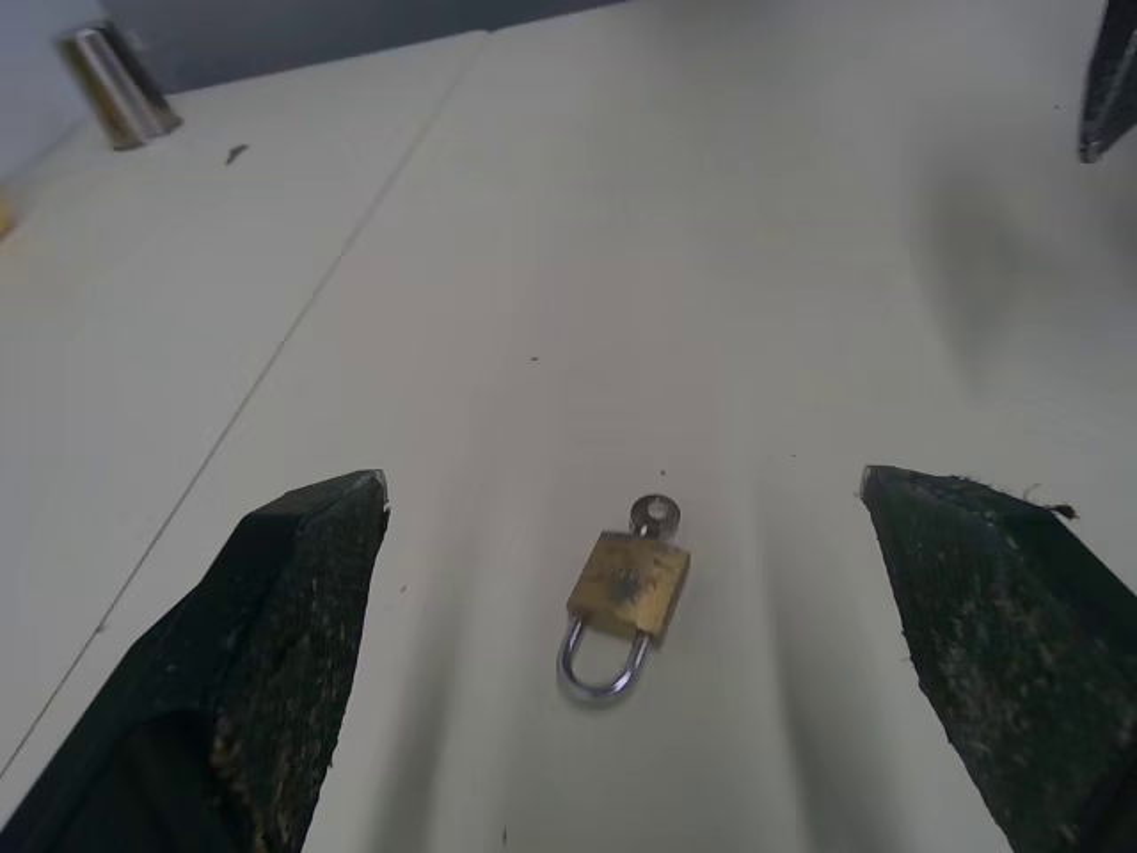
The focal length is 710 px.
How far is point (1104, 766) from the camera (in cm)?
5.9
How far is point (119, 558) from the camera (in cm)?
23.1
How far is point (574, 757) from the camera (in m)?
0.15
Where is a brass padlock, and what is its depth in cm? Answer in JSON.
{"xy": [629, 585], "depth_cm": 16.7}
